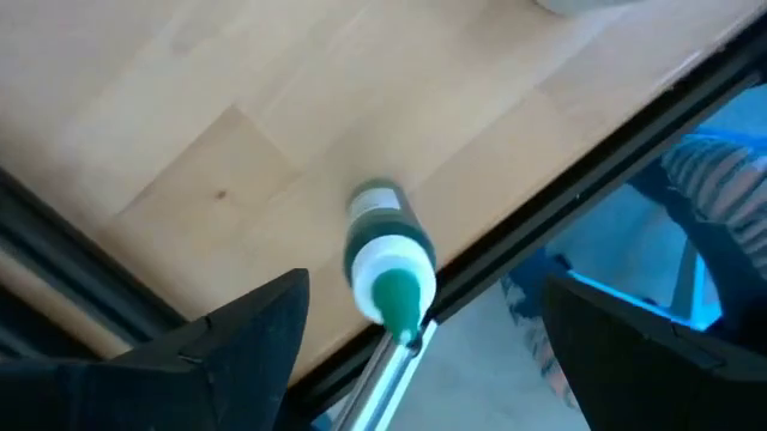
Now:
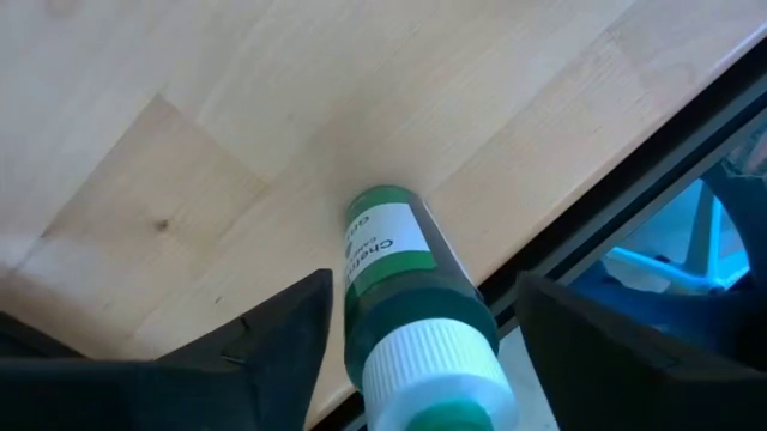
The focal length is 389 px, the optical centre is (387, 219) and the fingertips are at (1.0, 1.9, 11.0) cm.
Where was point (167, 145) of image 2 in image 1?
[233, 140]
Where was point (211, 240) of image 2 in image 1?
[254, 208]
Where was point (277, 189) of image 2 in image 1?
[305, 176]
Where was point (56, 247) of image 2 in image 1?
[146, 204]
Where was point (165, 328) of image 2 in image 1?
[212, 275]
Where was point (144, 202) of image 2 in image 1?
[211, 178]
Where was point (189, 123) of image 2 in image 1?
[252, 127]
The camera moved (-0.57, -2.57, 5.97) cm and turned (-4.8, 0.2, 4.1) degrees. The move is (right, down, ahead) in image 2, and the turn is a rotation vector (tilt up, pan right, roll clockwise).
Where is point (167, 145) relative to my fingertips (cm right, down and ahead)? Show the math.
In image 1: (233, 140)
Lens distortion: small
Corrected for the turn = (233, 140) rotated by (4.8, -0.2, -4.1) degrees = (222, 117)
Disparity in x = 222 - 167 = 55 px
Pixels from centre = 222 - 387 = -165 px
Depth = (focal length * move right - pixels from centre * move ahead) / disparity = (389 * (-0.57) - (-165) * 5.97) / 55 = (-221.73 - (-985.05)) / 55 = 763.32 / 55 = 13.9 cm
Right of the camera = (x - centre x) * depth / focal length = (167 - 387) * 13.9 / 389 = -7.9 cm
Down from the camera = (y - centre y) * depth / focal length = (145 - 219) * 13.9 / 389 = -2.6 cm
Offset = (right, down, depth) - fingertips = (-7.9, -2.6, 13.9) - (1.0, 1.9, 11.0) = (-8.9, -4.5, 2.9) cm
Would closing now pinch that exact spot? no
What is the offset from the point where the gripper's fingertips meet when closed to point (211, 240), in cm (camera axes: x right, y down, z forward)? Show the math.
In image 1: (254, 208)
Lens distortion: small
Corrected for the turn = (254, 208) rotated by (4.8, -0.2, -4.1) degrees = (250, 185)
Disparity in y = 185 - 240 = -55 px
Pixels from centre = 185 - 219 = -34 px
Depth = (focal length * move down - pixels from centre * move ahead) / disparity = (389 * (-2.57) - (-34) * 5.97) / (-55) = (-999.73 - (-202.98)) / (-55) = -796.75 / (-55) = 14.5 cm
Right of the camera = (x - centre x) * depth / focal length = (211 - 387) * 14.5 / 389 = -6.6 cm
Down from the camera = (y - centre y) * depth / focal length = (240 - 219) * 14.5 / 389 = 0.8 cm
Offset = (right, down, depth) - fingertips = (-6.6, 0.8, 14.5) - (1.0, 1.9, 11.0) = (-7.6, -1.1, 3.5) cm
Would closing now pinch that exact spot? no
